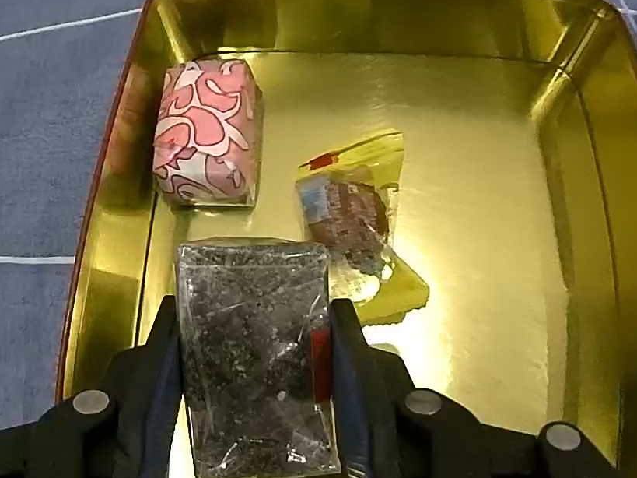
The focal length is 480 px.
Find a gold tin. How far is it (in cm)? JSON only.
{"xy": [627, 284], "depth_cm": 13.1}
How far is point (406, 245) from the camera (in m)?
0.158
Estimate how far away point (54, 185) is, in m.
0.188
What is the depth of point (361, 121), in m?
0.178
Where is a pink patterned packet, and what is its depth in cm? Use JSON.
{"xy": [208, 132], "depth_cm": 15.6}
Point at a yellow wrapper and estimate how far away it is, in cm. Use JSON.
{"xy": [351, 210], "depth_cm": 14.0}
